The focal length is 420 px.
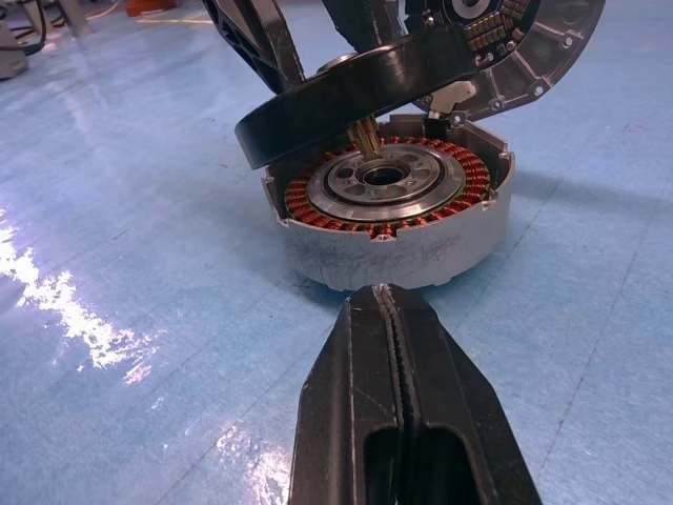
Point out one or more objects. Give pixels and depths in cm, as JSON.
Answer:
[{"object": "motor housing", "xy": [421, 247], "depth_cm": 13.1}, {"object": "rotor", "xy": [347, 100], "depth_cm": 11.4}]

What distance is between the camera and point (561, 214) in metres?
0.176

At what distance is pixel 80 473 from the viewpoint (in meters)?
0.125

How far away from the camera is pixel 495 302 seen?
147mm

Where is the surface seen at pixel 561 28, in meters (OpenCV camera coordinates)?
(0.081, -0.079, 0.144)

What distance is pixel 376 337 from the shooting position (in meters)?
0.076

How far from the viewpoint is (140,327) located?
0.551ft

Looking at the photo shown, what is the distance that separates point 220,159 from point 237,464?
0.206 m

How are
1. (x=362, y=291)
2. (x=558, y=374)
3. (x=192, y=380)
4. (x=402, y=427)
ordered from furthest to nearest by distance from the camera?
1. (x=192, y=380)
2. (x=558, y=374)
3. (x=362, y=291)
4. (x=402, y=427)

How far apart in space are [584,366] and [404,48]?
0.346 feet

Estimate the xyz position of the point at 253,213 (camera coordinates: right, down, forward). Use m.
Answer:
(-0.041, -0.021, 0.220)

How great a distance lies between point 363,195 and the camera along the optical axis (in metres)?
0.153

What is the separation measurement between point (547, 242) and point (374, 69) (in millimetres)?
102

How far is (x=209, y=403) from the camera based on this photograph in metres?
0.136

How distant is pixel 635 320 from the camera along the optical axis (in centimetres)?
13.1

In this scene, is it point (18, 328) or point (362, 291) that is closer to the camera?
point (362, 291)

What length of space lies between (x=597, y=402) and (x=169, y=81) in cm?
47.4

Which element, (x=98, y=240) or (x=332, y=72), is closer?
(x=332, y=72)
